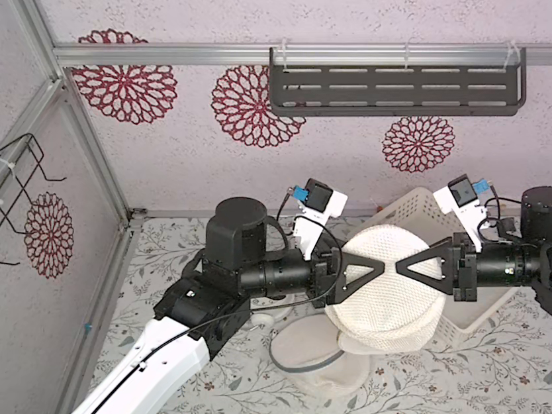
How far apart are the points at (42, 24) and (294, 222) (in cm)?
68.1
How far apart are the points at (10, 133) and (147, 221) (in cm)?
42.0
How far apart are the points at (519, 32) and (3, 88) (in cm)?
93.7
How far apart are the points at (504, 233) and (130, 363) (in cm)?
44.2
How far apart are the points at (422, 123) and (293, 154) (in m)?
0.305
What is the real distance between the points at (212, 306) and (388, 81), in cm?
63.7
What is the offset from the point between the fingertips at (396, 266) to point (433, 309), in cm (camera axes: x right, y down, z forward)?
4.8, 5.7, 0.0
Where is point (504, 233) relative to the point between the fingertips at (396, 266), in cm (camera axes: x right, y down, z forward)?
12.4, -4.1, -5.6
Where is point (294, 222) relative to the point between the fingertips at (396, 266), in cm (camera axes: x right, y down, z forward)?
-13.1, -5.4, -6.1
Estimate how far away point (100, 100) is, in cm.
103.5
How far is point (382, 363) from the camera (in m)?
0.975
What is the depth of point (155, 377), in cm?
47.0
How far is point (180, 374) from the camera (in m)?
0.495
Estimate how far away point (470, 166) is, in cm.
120.1
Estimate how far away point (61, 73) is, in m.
0.956
